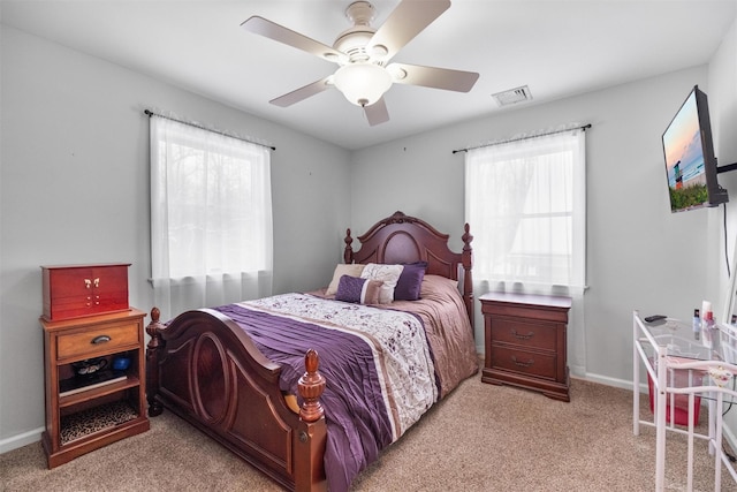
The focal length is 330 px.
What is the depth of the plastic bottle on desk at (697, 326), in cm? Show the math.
Edge pixels: (697, 308), (697, 339)
Real span ≈ 17.1 cm
Span in pixels = 339 - 308 = 31 px
Distance = focal length × real span / span in pixels = 330 × 17.1 / 31 = 182.0 cm
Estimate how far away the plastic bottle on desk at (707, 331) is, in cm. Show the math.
Edge pixels: (709, 309), (709, 349)
Real span ≈ 20.3 cm
Span in pixels = 349 - 309 = 40 px
Distance = focal length × real span / span in pixels = 330 × 20.3 / 40 = 167.5 cm
